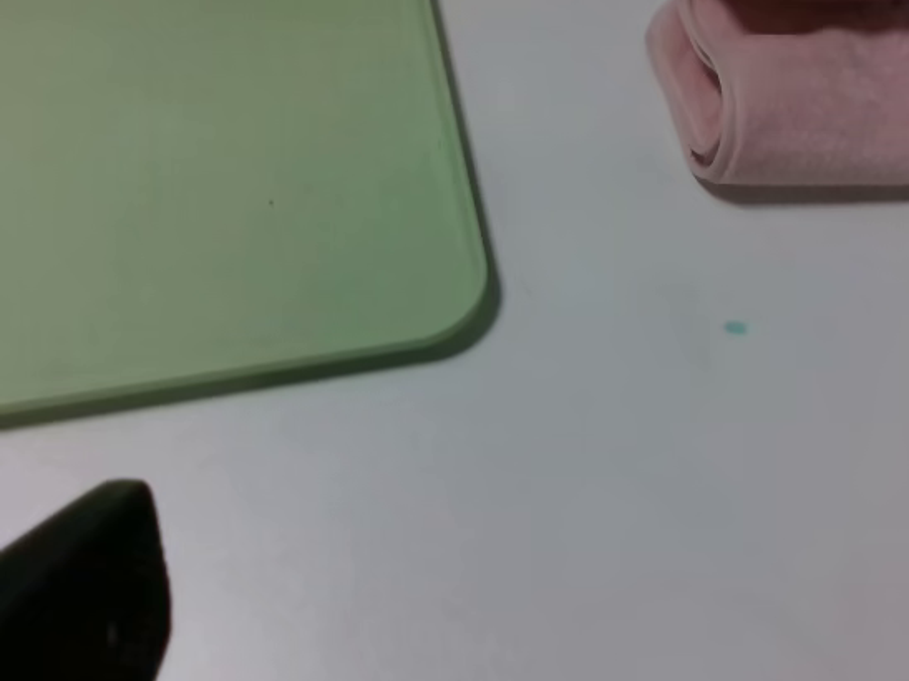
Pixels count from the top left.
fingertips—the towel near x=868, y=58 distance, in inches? 12.7 in.
